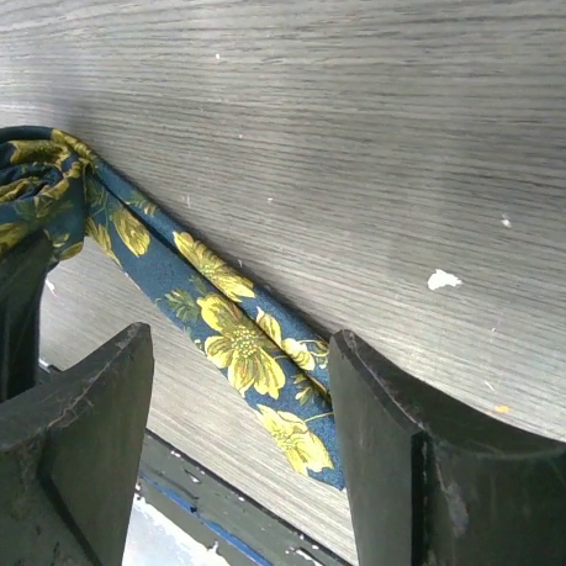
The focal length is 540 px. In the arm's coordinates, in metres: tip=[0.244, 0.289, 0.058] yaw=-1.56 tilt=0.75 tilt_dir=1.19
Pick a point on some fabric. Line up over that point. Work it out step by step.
Fabric: pixel (19, 183)
Spot straight below the gripper: (334, 267)
Gap right in the picture ≈ -0.133 m
Gap up in the picture ≈ 0.004 m
Picture right, in the arm's axes = (cos(yaw), sin(yaw)) = (cos(-1.56), sin(-1.56)) = (0.011, -1.000)
Picture up, in the arm's axes = (-sin(yaw), cos(yaw)) = (1.000, 0.011)
Move = gap right × picture right + gap up × picture up = -0.133 × (0.011, -1.000) + 0.004 × (1.000, 0.011) = (0.003, 0.133) m
Target = tip + move = (0.244, 0.289) + (0.003, 0.133) = (0.247, 0.422) m
Length of the move = √(0.003² + 0.133²) = 0.133 m
Lined up before moving (within 0.02 m)? 0.133 ≥ 0.02, so no
